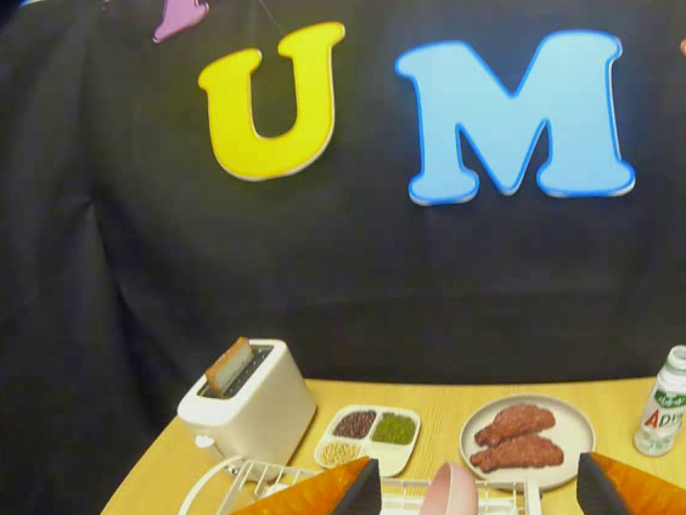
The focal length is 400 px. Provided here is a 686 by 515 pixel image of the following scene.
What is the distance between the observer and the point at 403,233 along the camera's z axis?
2.032 ft

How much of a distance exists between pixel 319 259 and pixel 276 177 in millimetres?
179

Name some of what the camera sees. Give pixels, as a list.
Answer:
- basket [229,482]

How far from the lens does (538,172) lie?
0.507 meters

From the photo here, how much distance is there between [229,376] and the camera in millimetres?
555

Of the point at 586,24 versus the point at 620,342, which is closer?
the point at 586,24

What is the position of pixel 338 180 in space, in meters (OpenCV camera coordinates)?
(-0.012, -0.139, 0.631)

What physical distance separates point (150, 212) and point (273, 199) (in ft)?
1.090

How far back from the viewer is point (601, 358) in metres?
0.552

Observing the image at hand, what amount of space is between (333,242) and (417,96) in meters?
0.297

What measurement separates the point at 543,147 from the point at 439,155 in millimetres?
149

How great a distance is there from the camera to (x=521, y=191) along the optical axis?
1.726ft

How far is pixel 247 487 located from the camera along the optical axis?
1.682ft

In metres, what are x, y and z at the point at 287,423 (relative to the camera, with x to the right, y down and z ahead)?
(-0.105, 0.290, 0.584)

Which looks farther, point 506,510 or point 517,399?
point 517,399

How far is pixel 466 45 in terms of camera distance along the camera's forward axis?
1.592 feet

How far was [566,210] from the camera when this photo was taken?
1.664ft

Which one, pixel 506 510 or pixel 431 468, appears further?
pixel 431 468
